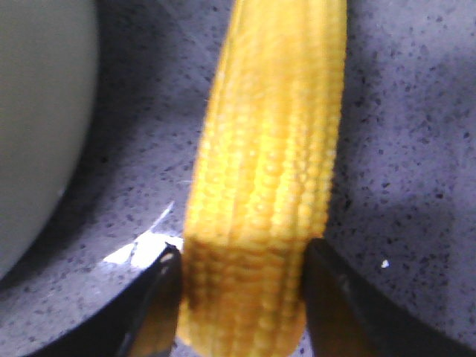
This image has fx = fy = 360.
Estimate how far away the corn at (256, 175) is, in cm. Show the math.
Physical size ≈ 4.7 cm
Edges: (195, 168), (330, 185)
Apparent size = √((330 − 195)² + (185 − 168)²) = 136 px
Depth = focal length × physical size / apparent size = 360 × 4.7 / 136 = 12.4 cm
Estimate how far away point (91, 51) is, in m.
0.15
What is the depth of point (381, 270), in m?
0.15
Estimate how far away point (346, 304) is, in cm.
7.9
